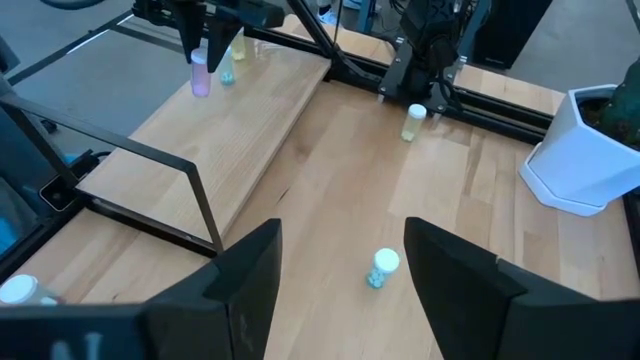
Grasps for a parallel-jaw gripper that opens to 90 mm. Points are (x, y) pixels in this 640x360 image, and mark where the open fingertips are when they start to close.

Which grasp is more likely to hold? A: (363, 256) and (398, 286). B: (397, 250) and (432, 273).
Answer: A

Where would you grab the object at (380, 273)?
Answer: [[363, 258], [399, 281]]

